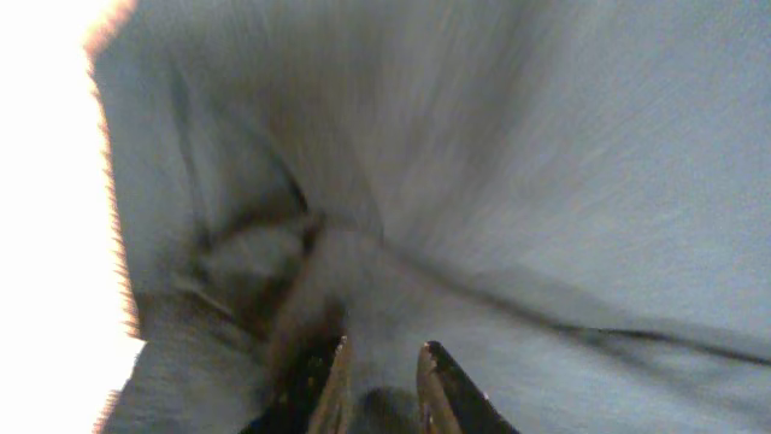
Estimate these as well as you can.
* **camera range to the cloth at [518, 145]:** 13 centimetres.
* **the cloth at [518, 145] left/right from fingers:** 4 centimetres to the right.
* **Own-frame vertical TCP shift toward the cloth at [518, 145]:** Up.
